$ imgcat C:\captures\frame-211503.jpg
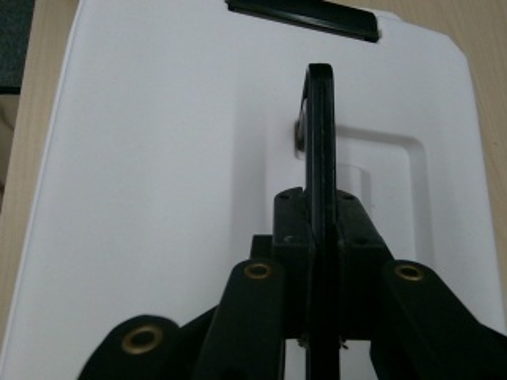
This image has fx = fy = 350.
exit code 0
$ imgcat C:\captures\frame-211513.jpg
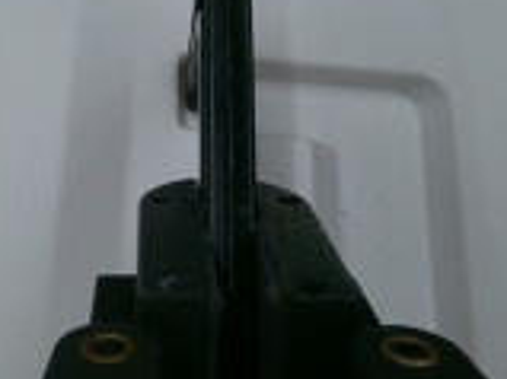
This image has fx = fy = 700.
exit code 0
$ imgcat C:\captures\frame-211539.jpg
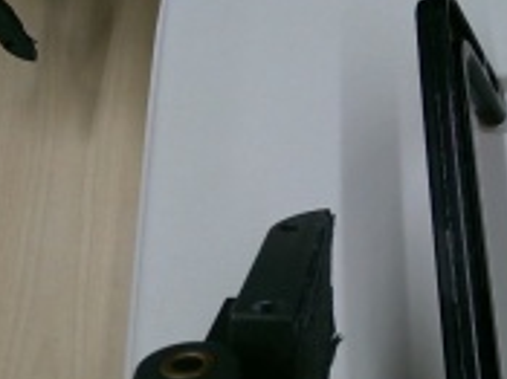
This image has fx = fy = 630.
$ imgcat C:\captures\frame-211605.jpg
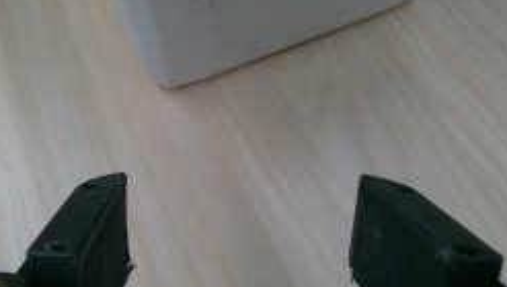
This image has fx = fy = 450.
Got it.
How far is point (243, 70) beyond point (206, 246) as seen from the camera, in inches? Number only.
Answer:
1.6
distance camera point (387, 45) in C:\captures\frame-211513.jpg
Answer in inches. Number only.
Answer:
5.7
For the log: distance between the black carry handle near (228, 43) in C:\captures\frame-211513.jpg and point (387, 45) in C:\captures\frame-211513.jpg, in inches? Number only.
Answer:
2.5
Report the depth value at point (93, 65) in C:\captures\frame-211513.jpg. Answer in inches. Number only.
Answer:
4.9
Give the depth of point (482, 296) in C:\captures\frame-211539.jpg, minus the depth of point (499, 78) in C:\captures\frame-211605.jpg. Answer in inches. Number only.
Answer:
-6.4
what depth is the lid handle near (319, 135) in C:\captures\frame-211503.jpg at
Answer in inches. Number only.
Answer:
3.8
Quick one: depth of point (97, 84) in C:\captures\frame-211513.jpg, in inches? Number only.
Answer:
4.9
